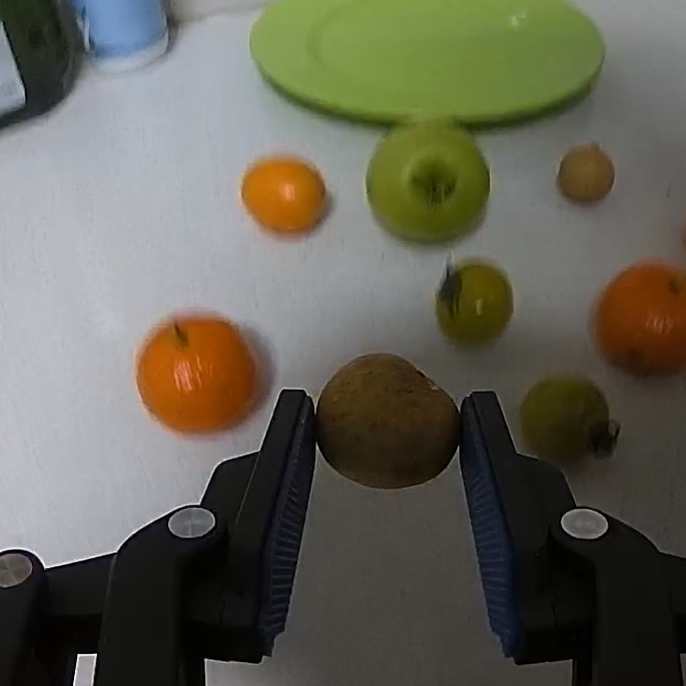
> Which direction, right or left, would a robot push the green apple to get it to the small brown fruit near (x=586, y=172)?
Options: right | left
right
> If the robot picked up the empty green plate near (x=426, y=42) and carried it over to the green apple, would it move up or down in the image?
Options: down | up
down
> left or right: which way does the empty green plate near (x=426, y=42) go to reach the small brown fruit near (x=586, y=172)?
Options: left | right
right
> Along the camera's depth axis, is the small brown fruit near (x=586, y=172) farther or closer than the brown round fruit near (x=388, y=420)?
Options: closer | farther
farther
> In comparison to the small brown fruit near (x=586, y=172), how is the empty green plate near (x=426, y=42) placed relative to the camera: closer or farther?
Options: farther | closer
farther
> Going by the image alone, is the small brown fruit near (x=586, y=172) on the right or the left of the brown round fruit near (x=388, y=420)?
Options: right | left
right
